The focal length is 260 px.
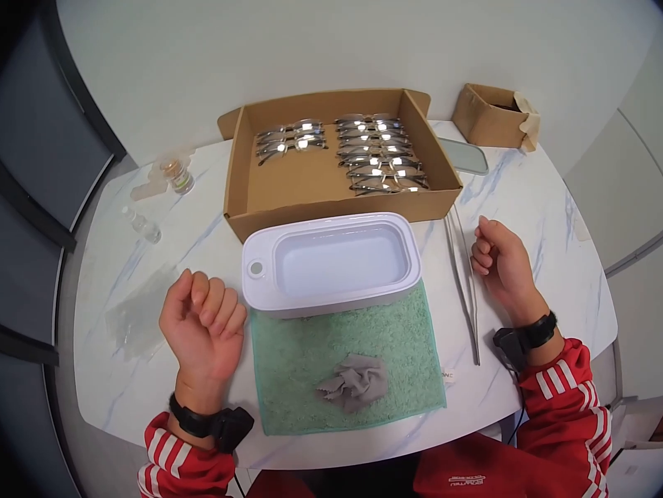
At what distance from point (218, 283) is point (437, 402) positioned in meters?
0.311

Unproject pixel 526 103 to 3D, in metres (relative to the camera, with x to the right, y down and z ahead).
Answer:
(0.452, -0.350, 0.393)

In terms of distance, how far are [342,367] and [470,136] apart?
50.7 centimetres

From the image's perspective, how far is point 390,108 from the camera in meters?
0.485

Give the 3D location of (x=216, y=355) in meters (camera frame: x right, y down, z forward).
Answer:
(-0.124, 0.112, 0.236)

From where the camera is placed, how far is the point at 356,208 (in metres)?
0.325

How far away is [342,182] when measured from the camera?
0.417 meters

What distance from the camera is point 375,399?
278mm

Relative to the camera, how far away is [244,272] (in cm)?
28.9

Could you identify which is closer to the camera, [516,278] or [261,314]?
[516,278]

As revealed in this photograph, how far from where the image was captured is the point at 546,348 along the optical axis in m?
0.233

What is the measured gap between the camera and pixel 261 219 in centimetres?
31.3

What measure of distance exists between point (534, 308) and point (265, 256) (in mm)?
358

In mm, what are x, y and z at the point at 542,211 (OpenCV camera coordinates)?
(436, -80, 389)

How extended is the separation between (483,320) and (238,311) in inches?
13.08

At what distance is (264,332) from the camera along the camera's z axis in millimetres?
329

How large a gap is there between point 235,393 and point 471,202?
0.489 metres

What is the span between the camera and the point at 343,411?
0.909 ft

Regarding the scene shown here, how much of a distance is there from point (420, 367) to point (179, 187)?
51.1 centimetres
